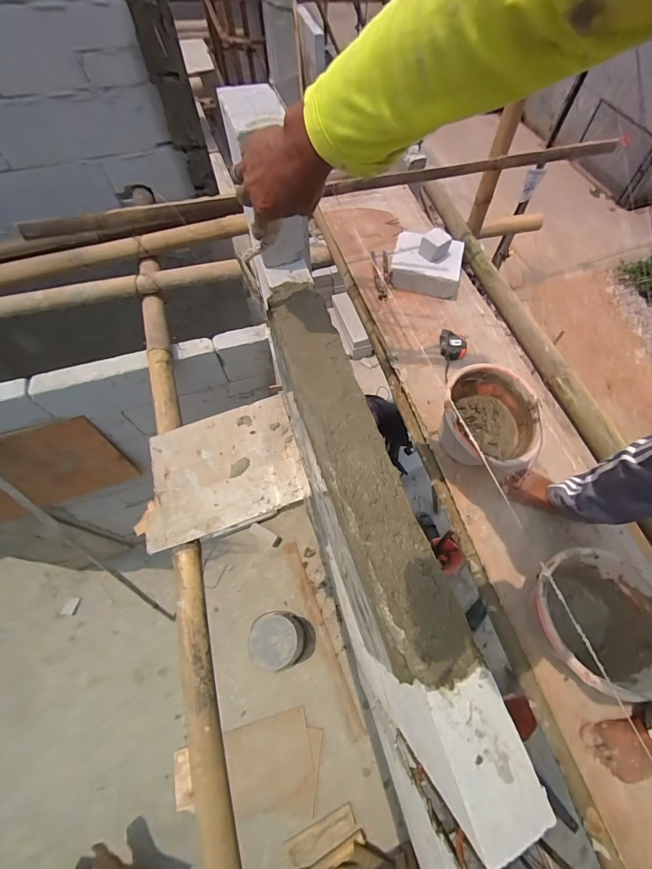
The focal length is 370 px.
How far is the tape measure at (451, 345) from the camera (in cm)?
107.5
